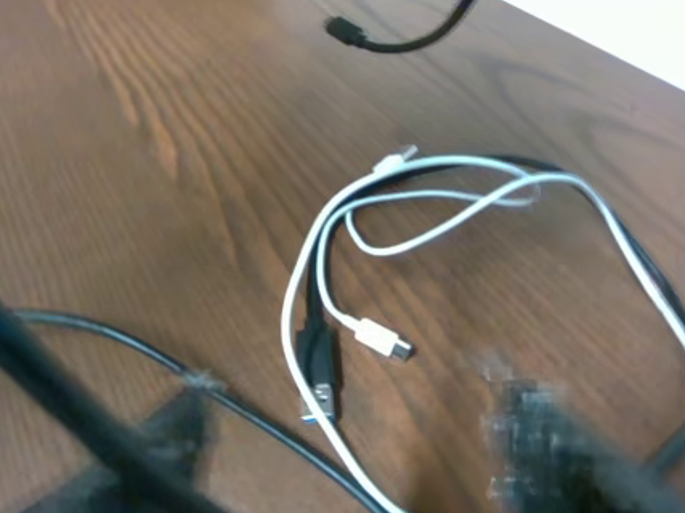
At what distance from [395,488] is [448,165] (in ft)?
0.622

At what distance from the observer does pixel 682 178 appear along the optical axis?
311 millimetres

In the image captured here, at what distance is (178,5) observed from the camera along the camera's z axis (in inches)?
17.45

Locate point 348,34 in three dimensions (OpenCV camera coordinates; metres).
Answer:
(0.005, -0.179, 0.414)

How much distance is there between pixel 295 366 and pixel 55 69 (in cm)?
29.9

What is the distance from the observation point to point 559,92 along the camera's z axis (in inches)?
14.60

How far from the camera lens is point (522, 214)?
0.939 feet

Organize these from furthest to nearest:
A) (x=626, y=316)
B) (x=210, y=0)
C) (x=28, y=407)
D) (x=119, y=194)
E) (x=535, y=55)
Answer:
(x=210, y=0) → (x=535, y=55) → (x=119, y=194) → (x=626, y=316) → (x=28, y=407)

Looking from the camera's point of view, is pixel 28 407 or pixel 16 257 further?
pixel 16 257

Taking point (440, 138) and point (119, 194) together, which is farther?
point (440, 138)

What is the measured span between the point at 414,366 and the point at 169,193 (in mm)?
164

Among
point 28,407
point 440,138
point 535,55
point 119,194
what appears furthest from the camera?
point 535,55

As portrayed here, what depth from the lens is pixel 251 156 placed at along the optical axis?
311 millimetres

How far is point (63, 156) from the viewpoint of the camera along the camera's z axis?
0.305 metres

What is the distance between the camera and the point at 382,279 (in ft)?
0.831

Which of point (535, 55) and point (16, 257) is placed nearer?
point (16, 257)

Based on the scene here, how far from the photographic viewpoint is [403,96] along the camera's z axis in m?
0.359

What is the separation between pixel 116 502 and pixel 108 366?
0.548 feet

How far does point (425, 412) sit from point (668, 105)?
0.305 m

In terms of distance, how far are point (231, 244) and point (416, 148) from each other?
5.19 inches

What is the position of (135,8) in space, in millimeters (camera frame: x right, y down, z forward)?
(-176, -212, 436)

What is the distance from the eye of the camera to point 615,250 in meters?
0.270

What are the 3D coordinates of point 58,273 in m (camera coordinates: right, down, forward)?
(-0.136, 0.008, 0.249)
